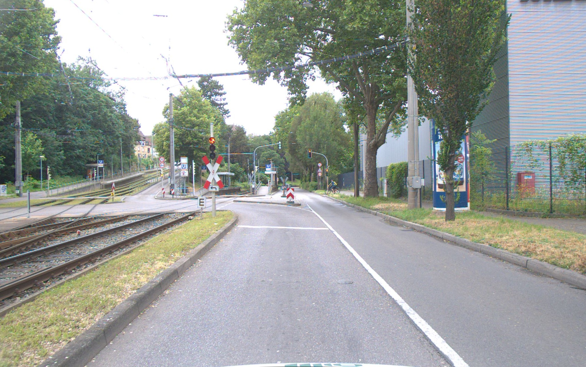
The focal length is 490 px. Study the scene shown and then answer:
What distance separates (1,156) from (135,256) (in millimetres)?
65528

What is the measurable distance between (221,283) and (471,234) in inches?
320

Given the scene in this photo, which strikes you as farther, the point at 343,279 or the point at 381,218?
the point at 381,218

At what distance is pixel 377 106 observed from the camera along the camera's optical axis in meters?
32.7

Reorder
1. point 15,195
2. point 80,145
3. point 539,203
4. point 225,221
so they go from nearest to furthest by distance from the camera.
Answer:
1. point 225,221
2. point 539,203
3. point 15,195
4. point 80,145

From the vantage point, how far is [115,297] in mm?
5877

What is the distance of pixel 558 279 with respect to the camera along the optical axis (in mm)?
8086

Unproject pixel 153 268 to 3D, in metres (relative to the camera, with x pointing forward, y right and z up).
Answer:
(7.68, -2.24, -1.30)

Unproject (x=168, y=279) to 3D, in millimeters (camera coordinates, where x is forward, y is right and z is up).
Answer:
(6843, -1791, -1306)

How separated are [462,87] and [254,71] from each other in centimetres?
1294

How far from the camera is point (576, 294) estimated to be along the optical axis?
7043 mm

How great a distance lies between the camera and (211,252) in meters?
10.1

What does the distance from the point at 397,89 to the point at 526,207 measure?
34.2 ft

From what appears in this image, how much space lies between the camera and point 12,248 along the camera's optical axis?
13086mm

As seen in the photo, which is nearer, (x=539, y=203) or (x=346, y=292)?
(x=346, y=292)

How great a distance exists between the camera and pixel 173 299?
6.19 m

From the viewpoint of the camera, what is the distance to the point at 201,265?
341 inches

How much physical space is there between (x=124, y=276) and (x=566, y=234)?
33.3 feet

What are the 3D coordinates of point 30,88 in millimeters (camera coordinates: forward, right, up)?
(38836, -21051, 6898)

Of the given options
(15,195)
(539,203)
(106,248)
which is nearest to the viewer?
(106,248)

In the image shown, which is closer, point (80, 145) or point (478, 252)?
point (478, 252)

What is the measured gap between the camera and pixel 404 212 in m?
21.1

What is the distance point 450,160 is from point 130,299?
40.3ft
